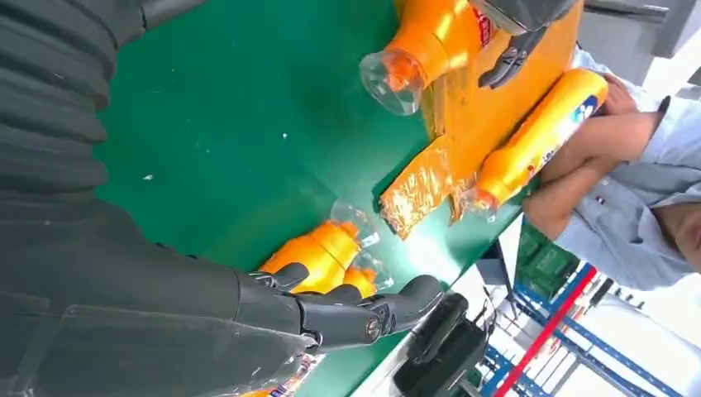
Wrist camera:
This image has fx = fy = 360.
What's the depth of the green table @ (277, 190) in this frame? Tell me briefly.
Maybe 33.1 cm.

Of the spot at pixel (379, 117) and the spot at pixel (135, 149), which has the smaller depth? Tell me briefly.
The spot at pixel (135, 149), it seems.

Based on this photo, what's the distance between the green table @ (277, 190) and the spot at pixel (135, 149)? Tell me briefly.
Close to 12.4 cm.

If I'm looking through this camera, how far away is the spot at pixel (579, 140)? Tell me briefly.
About 62.0 cm.

